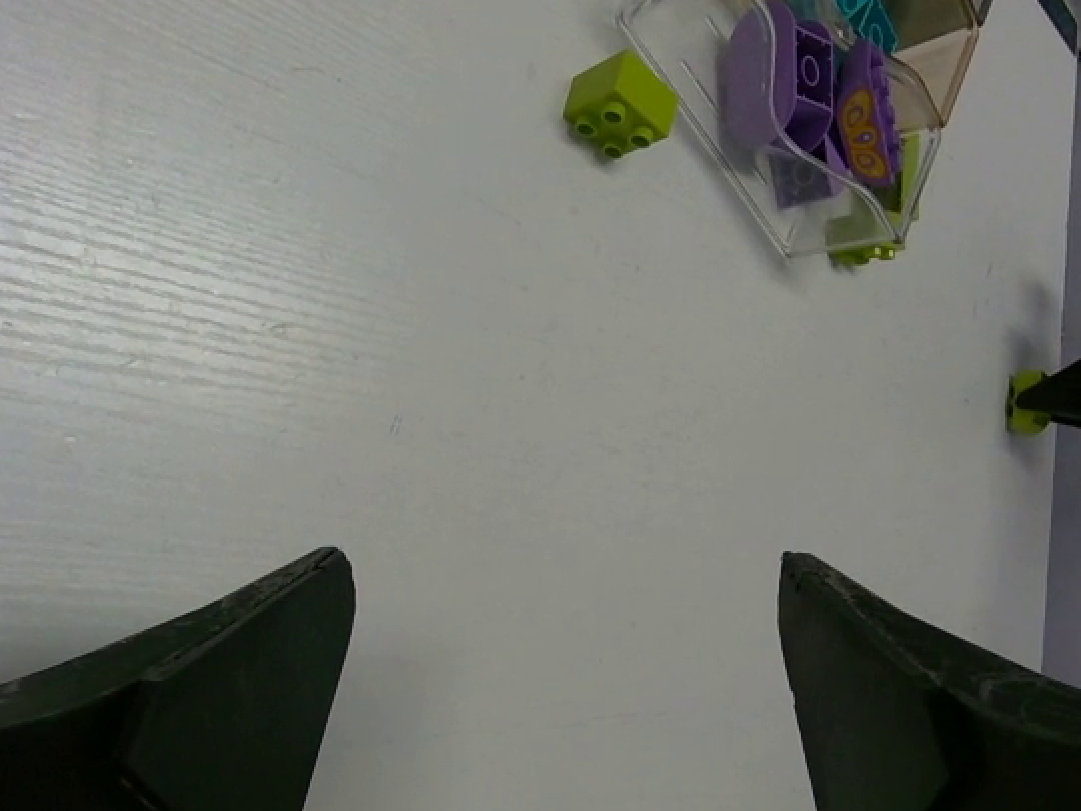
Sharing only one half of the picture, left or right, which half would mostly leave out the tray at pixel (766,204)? left
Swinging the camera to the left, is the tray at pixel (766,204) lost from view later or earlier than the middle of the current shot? earlier
